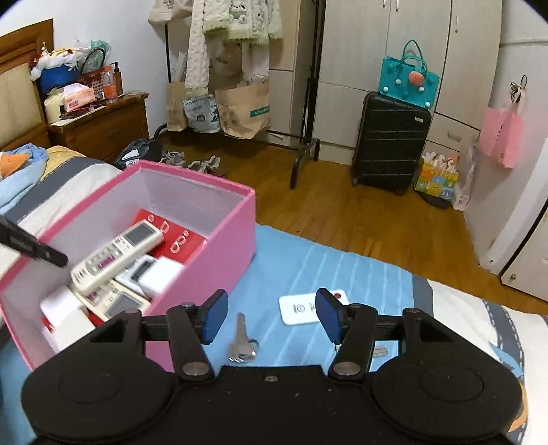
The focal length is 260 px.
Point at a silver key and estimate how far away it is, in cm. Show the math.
Location: (241, 342)
Edge pixels: (234, 336), (258, 342)
Size in pixels = √((258 − 234)² + (342 − 336)²) = 25 px
True size ≈ 2.6 cm
Distance = focal length × true size / size in pixels = 260 × 2.6 / 25 = 27.0 cm
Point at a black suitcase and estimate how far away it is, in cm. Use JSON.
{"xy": [390, 140], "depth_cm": 114.2}
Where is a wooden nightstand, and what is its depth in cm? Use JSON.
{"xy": [103, 127], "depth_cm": 80.8}
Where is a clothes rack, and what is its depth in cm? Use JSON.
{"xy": [305, 151], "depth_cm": 127.2}
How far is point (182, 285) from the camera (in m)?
0.196
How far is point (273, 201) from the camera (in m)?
1.202
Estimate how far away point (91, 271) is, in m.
0.263
